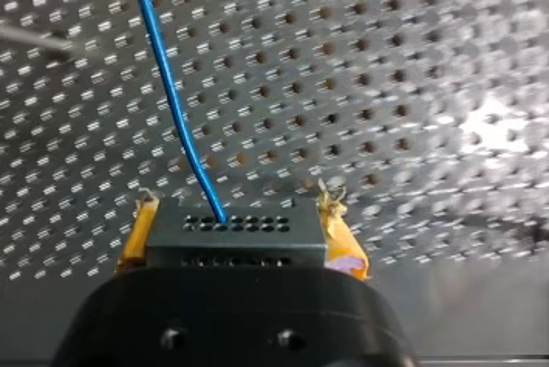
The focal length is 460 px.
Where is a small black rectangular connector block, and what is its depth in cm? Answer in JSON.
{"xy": [271, 236], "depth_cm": 11.1}
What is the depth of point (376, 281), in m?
0.31
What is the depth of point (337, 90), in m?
0.29
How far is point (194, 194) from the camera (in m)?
0.32
